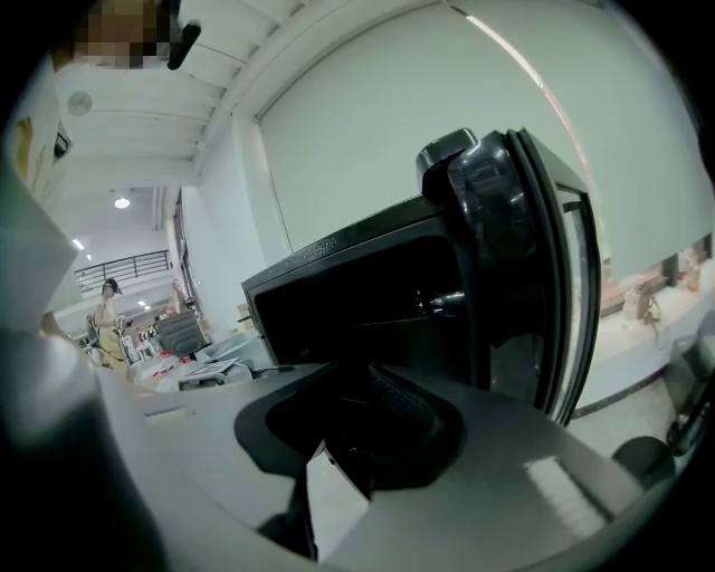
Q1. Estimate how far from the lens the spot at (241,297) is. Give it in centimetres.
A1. 122.6 cm

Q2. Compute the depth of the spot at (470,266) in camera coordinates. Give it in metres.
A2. 0.102 m

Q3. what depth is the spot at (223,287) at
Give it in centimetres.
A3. 138.8 cm

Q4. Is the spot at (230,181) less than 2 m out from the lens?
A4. Yes

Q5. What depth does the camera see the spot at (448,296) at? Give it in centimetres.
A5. 14.9 cm

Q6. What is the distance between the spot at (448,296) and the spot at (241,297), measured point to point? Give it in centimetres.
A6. 149.8 cm

